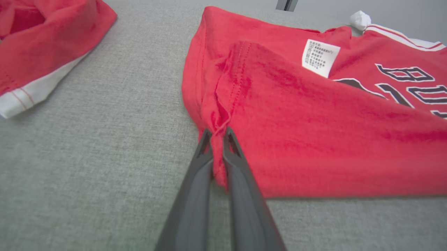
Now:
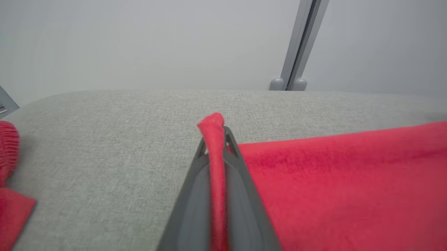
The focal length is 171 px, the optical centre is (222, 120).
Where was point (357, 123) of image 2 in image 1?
[308, 16]
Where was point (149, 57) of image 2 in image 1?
out of view
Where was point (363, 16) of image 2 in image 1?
out of view
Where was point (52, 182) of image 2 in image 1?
[123, 13]
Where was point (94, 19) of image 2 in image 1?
out of view
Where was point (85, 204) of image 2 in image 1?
[147, 19]
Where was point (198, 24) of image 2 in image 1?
out of view
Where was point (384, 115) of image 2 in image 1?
[328, 18]
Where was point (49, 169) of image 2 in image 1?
[118, 9]
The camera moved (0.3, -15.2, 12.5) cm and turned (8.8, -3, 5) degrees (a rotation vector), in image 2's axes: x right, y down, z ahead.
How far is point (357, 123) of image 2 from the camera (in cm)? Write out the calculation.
Same point in image 1: (308, 16)
Lens distortion: small
With the camera's turn undone = (308, 16) rotated by (-8.8, 3, -5) degrees = (304, 40)
Parallax in y = 40 - 123 = -83 px
Pixels from centre = 40 - 120 = -80 px
Depth = (focal length * move down - pixels from centre * move ahead) / parallax = (171 * (-15.2) - (-80) * 12.5) / (-83) = (-2599.2 - (-1000)) / (-83) = -1599.2 / (-83) = 19.3 cm
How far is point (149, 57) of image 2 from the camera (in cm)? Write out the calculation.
Same point in image 1: out of view, so can't triangulate
Depth by eye ≈ 48.5 cm
